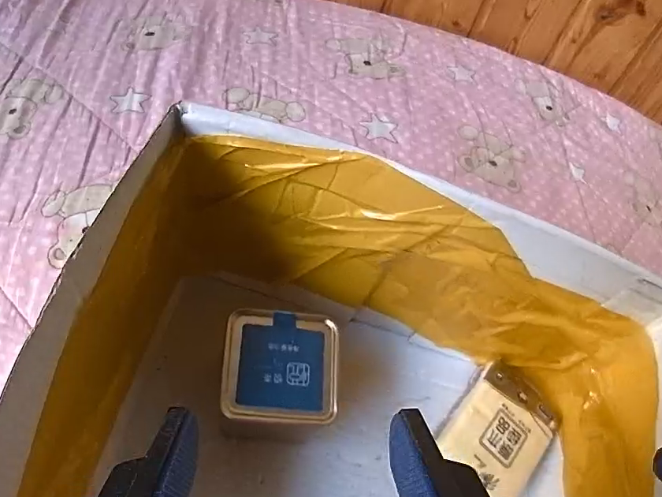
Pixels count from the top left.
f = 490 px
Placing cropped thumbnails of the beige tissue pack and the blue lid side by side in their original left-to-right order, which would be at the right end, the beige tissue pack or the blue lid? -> the beige tissue pack
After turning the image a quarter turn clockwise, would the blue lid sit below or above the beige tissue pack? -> above
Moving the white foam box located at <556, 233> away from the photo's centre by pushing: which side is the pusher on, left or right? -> left
